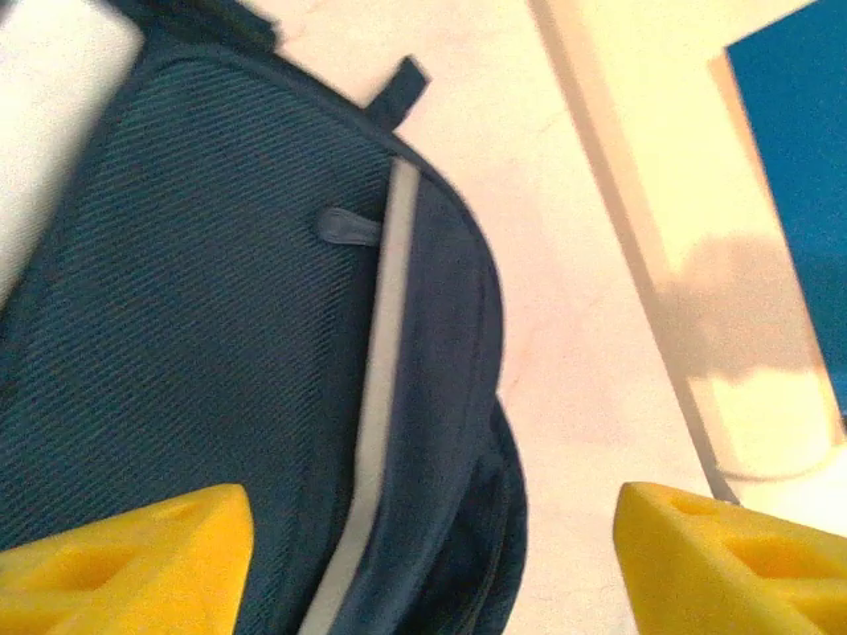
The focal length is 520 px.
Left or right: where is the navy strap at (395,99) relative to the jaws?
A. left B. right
A. left
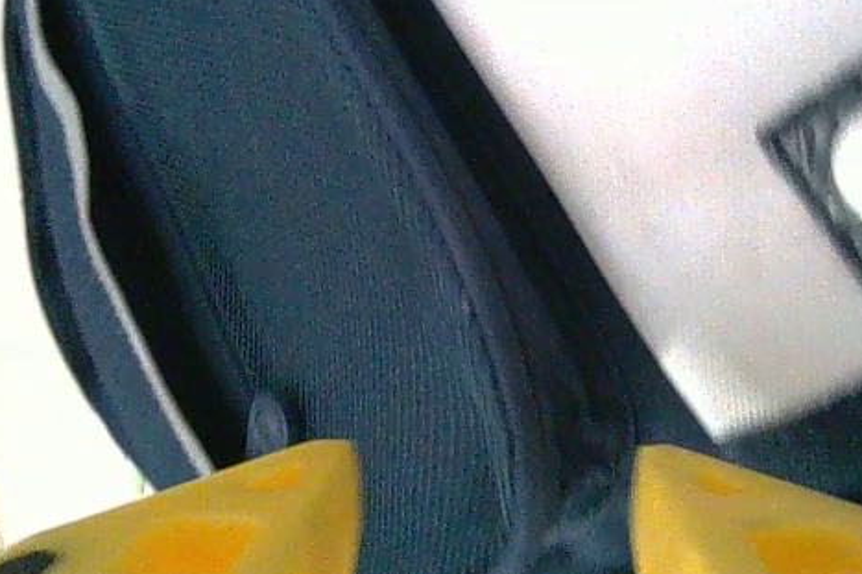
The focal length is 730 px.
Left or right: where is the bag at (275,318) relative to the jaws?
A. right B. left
B. left
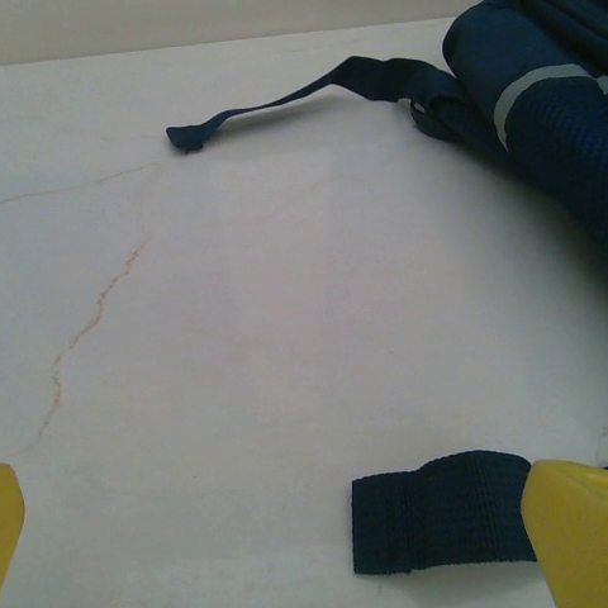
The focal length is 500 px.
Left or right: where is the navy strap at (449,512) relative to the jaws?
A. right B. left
A. right
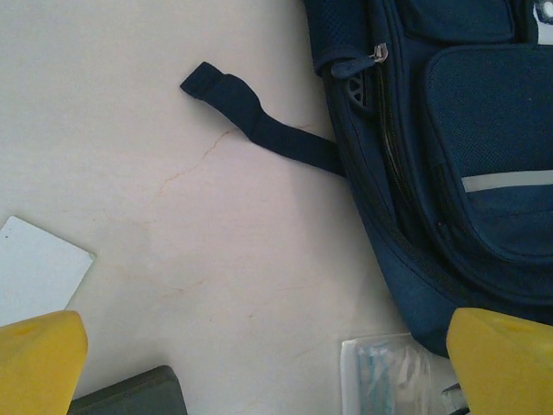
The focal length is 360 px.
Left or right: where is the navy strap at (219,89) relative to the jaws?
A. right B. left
B. left
